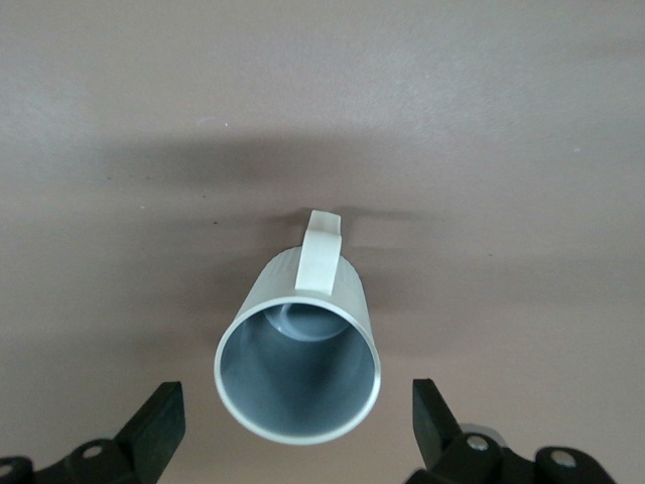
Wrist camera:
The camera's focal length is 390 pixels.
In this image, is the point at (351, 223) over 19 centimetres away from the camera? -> yes
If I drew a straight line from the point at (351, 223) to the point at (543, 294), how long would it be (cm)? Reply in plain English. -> 14.5 centimetres or so.
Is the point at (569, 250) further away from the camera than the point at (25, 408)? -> no
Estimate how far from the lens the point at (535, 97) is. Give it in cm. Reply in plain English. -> Maybe 23.5 centimetres.
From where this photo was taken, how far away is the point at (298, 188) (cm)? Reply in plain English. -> 25.6 centimetres from the camera.
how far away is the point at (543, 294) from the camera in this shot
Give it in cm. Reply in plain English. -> I'd say 27.2 centimetres.
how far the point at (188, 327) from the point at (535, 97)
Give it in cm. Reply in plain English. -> My estimate is 27.9 centimetres.
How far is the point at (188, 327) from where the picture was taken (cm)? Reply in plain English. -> It's 28.7 centimetres away.
